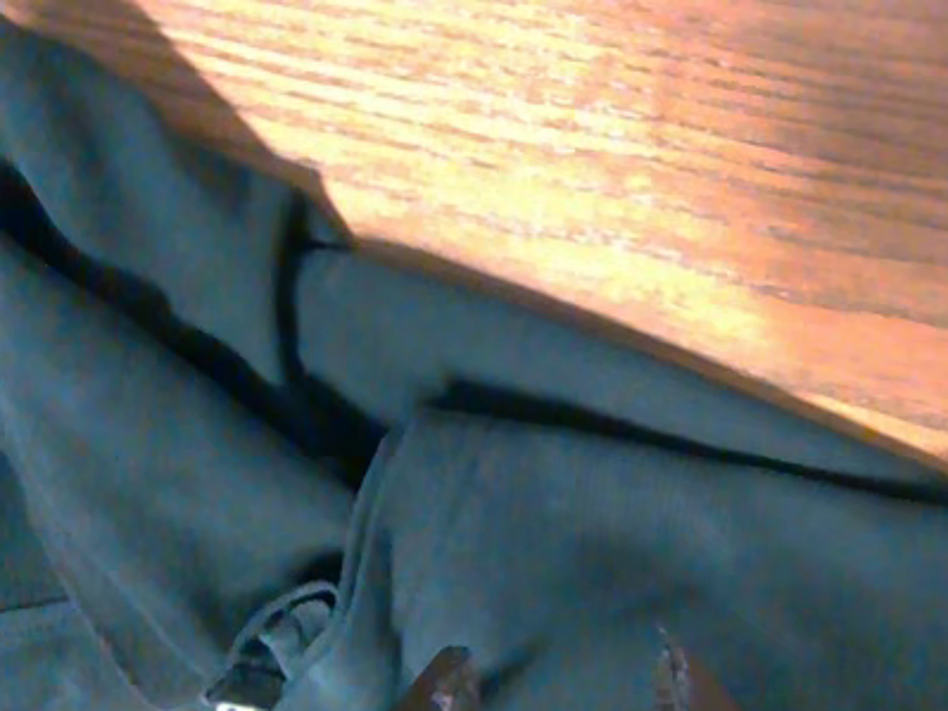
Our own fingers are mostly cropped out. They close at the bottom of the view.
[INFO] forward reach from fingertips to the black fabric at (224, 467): 10.2 centimetres
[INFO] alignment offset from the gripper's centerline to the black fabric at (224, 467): 8.8 centimetres left and 2.1 centimetres down
